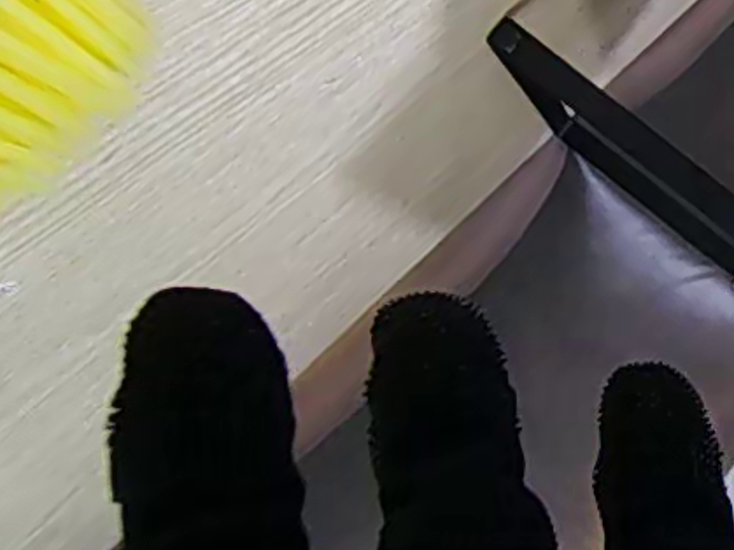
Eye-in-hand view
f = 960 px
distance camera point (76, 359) 36.2 cm
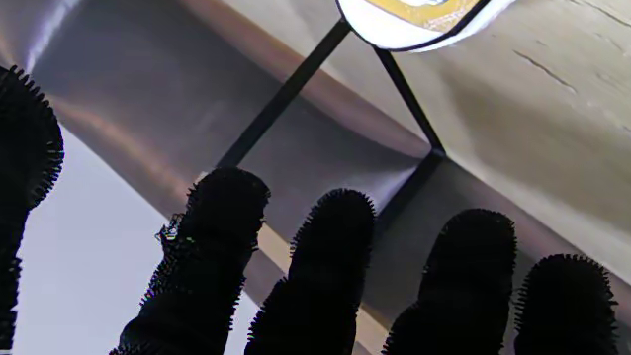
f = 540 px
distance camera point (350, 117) 54.0 cm
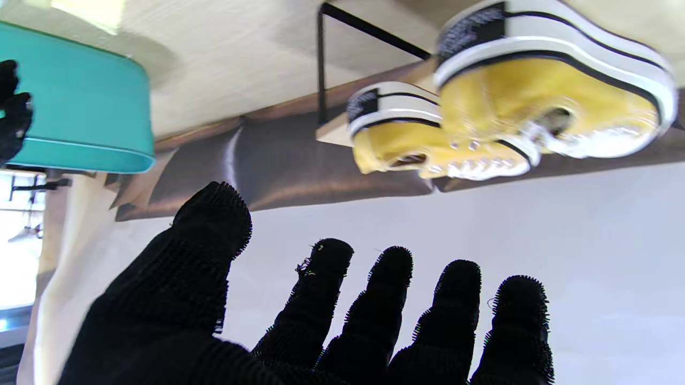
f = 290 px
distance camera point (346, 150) 52.9 cm
